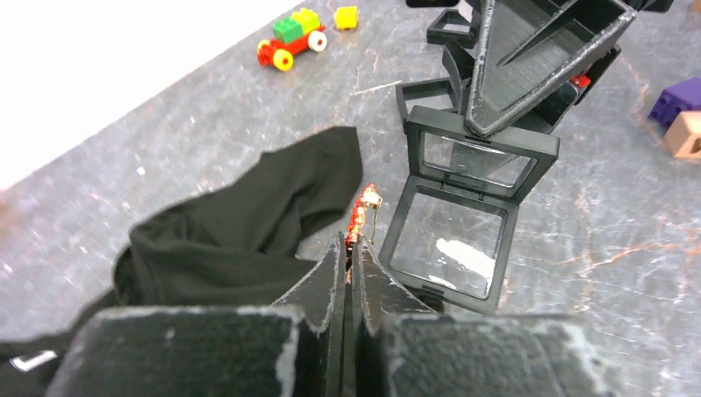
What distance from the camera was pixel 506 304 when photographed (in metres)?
0.262

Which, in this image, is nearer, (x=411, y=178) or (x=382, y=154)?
(x=411, y=178)

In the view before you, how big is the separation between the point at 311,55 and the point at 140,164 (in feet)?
0.942

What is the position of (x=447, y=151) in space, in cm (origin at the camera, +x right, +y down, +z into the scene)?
(4.8, -2.5, 18.7)

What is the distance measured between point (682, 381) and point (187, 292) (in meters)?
0.333

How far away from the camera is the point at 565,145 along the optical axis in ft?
1.152

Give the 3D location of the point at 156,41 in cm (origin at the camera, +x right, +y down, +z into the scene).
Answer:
(-30.9, -24.4, 54.7)

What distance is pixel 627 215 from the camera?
292 mm

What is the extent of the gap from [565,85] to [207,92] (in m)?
0.477

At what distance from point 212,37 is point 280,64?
18.7 cm

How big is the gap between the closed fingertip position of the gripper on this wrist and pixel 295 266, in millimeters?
145

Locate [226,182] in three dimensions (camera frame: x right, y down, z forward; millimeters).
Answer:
(-142, -19, 392)

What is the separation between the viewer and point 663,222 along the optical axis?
11.14 inches

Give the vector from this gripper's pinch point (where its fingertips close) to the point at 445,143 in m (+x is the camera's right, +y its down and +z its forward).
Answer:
(0.047, -0.047, 0.032)

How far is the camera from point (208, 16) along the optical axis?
1.941ft

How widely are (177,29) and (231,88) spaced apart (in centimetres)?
15.5

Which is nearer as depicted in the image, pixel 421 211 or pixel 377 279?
pixel 377 279

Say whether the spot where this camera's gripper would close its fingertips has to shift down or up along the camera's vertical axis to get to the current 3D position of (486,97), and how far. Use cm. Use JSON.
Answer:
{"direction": "up", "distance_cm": 6.5}

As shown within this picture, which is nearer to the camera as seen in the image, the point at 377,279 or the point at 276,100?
the point at 377,279

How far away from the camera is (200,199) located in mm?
338

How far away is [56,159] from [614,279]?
63.9 cm

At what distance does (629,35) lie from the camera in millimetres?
454

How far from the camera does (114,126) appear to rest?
19.83 inches

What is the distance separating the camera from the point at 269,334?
1.27 inches

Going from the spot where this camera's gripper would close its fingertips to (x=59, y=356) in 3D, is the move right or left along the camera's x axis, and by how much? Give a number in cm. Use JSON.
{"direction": "left", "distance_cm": 13.8}

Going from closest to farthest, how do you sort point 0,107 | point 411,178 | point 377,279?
point 377,279, point 411,178, point 0,107

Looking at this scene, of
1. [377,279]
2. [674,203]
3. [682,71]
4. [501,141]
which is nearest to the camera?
[377,279]
